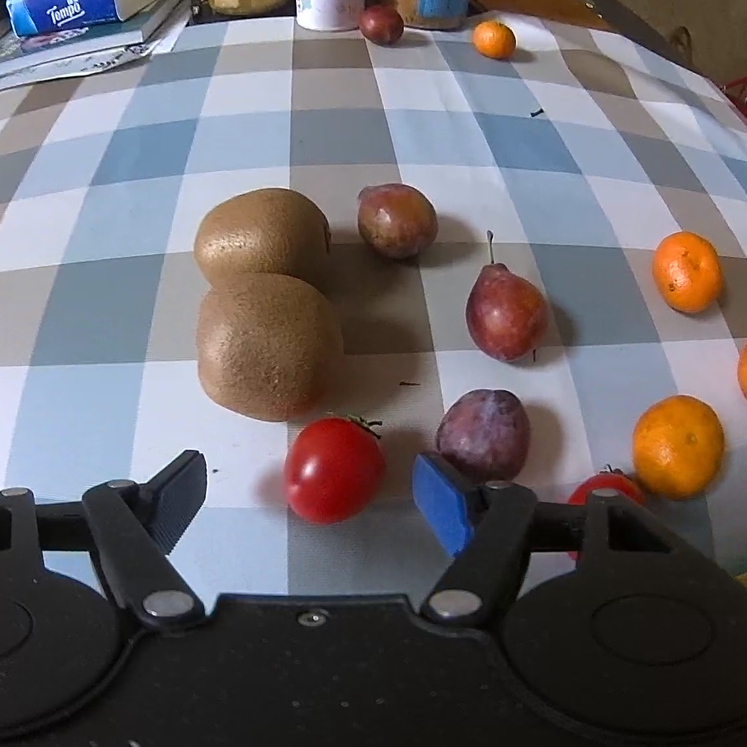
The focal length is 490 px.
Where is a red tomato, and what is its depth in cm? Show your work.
Pixel: (334, 464)
Edge pixels: (334, 417), (334, 522)
Span in pixels = 522 - 417 = 105 px
Real span ≈ 3.6 cm
Distance = focal length · real span / span in pixels = 490 · 3.6 / 105 = 16.8 cm
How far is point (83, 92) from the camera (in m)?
0.345
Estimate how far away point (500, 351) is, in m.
0.188
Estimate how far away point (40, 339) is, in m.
0.217
